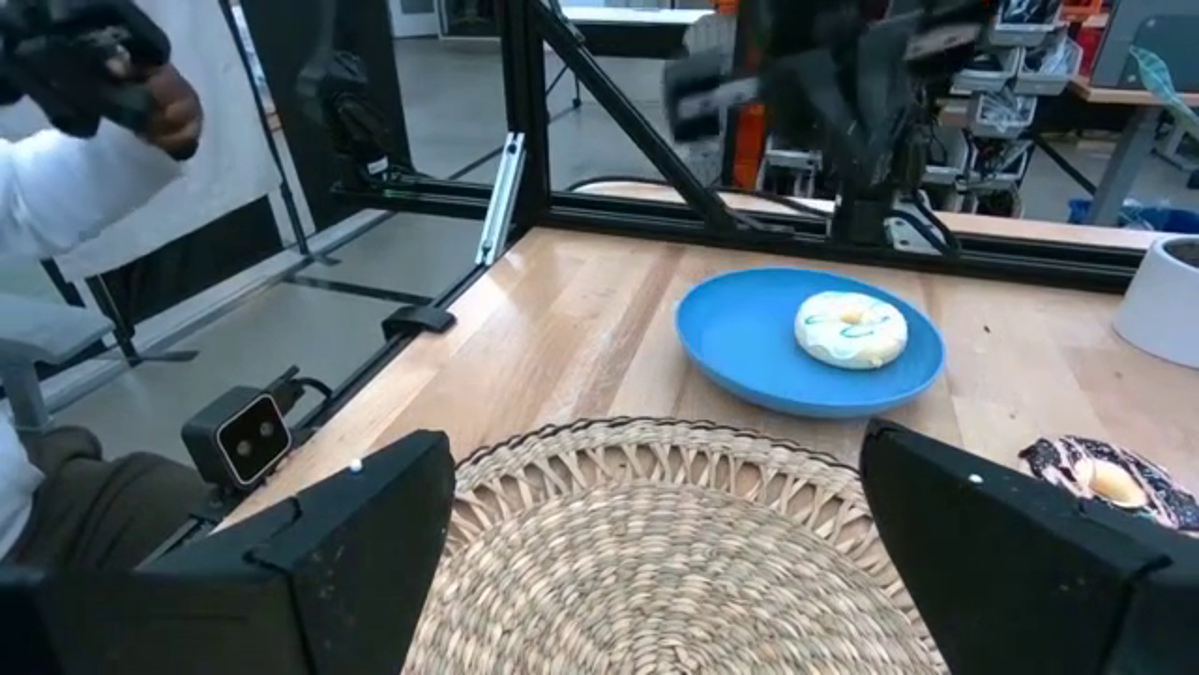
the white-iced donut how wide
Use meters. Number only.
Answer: 0.08
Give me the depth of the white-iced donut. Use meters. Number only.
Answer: 0.44
